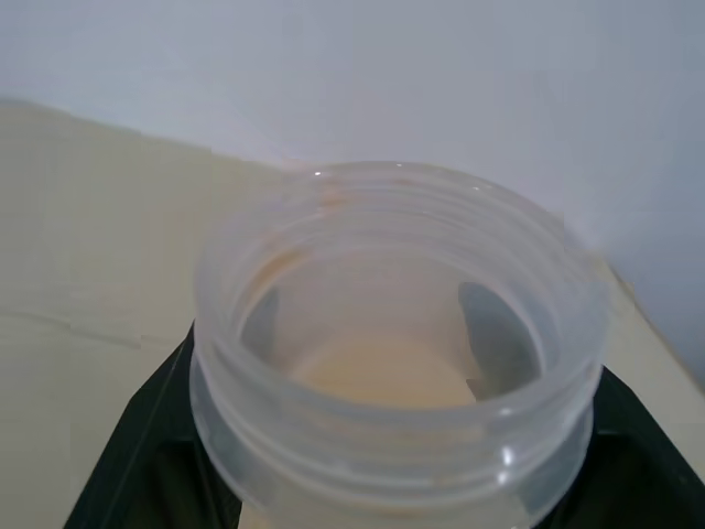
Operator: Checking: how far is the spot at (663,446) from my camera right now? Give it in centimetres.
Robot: 6.4 centimetres
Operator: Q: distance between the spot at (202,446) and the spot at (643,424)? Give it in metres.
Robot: 0.068 metres
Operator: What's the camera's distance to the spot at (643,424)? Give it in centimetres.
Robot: 6.7 centimetres
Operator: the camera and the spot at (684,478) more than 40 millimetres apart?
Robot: yes
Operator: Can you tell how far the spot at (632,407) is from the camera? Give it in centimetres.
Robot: 7.0 centimetres
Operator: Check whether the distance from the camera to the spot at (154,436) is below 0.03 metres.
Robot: no
